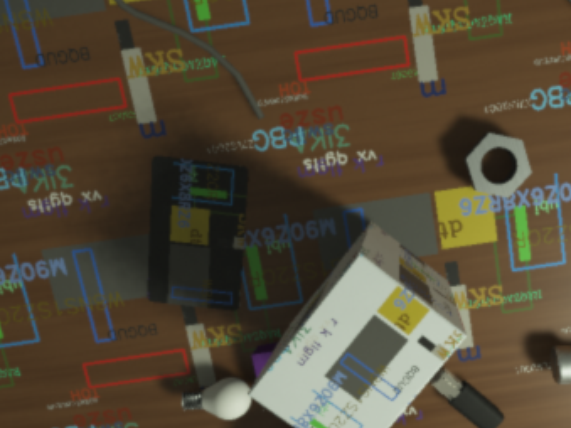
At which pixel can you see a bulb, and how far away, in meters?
(219, 398), 0.339 meters

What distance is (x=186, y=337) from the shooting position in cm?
36.3

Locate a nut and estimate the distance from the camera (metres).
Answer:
(516, 169), 0.296 metres

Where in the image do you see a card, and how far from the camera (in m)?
(196, 233), 0.352 m

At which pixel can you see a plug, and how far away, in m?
[469,401], 0.320 m

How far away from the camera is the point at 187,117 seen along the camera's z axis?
0.346 metres

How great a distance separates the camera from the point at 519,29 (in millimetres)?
301

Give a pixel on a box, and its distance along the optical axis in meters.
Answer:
(361, 347), 0.239 meters

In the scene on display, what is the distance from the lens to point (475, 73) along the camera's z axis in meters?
0.309

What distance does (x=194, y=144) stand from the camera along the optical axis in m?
0.347
